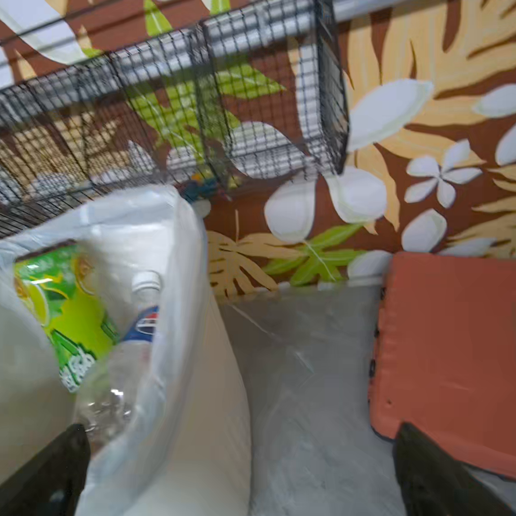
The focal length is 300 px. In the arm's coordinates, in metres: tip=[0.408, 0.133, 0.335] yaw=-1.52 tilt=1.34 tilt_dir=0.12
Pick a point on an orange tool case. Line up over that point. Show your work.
Orange tool case: at (473, 375)
Spot straight below the gripper: below the image
Error right in the image ≈ 0.199 m
Error up in the image ≈ 0.148 m
Image right, in the arm's axes = (cos(yaw), sin(yaw)) = (cos(-1.52), sin(-1.52)) = (0.051, -0.999)
Image up, in the arm's axes = (-sin(yaw), cos(yaw)) = (0.999, 0.051)
Move = error right × image right + error up × image up = 0.199 × (0.051, -0.999) + 0.148 × (0.999, 0.051) = (0.158, -0.191) m
Goal = tip + move = (0.408, 0.133) + (0.158, -0.191) = (0.566, -0.058) m
Distance to move = √(0.158² + (-0.191)²) = 0.248 m
Lined up before moving (within 0.02 m)? 0.248 ≥ 0.02, so no
